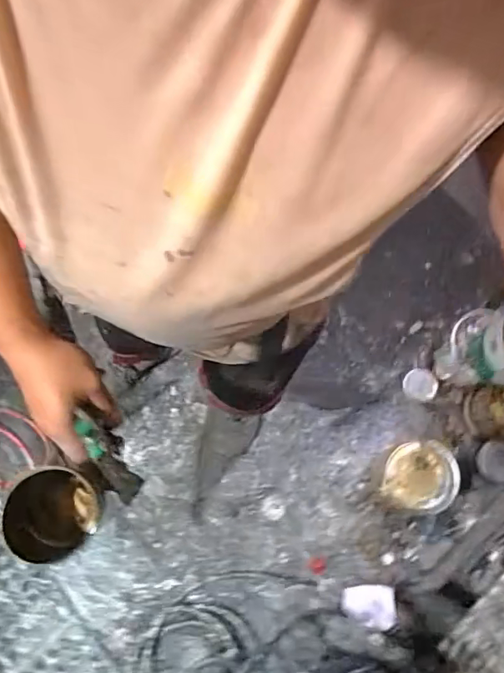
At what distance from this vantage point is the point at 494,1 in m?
0.18

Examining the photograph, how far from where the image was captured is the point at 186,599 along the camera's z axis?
4.026ft

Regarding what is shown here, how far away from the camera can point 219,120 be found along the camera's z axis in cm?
24.1

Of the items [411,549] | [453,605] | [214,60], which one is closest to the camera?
[214,60]

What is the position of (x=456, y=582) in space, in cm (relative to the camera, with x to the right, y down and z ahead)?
(44.5, 53.4, 109.7)

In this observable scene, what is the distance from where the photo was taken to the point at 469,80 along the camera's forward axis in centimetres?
20.6

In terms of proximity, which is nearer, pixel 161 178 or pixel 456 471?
pixel 161 178

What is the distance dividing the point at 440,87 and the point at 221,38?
93mm

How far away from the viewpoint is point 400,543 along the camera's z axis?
130.0 cm

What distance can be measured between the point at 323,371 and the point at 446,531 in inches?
20.45

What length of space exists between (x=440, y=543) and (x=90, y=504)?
3.574 ft

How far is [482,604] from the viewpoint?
0.74 metres

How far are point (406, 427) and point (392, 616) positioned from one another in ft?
1.53

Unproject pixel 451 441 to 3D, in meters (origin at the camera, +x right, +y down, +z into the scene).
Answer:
(0.548, 0.288, 1.390)

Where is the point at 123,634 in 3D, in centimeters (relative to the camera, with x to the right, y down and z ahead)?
(-30.3, 70.0, 118.8)

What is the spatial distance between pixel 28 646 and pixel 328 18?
1424mm

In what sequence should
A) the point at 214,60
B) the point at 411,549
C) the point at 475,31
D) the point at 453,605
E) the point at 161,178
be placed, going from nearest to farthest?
the point at 475,31 < the point at 214,60 < the point at 161,178 < the point at 453,605 < the point at 411,549

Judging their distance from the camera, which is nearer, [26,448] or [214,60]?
[214,60]

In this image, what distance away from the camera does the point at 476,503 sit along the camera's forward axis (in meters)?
1.27

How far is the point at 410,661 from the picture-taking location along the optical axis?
3.418ft

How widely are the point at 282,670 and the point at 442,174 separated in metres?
1.26

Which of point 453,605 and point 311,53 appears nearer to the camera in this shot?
point 311,53

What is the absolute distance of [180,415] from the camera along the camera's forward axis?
138.4cm
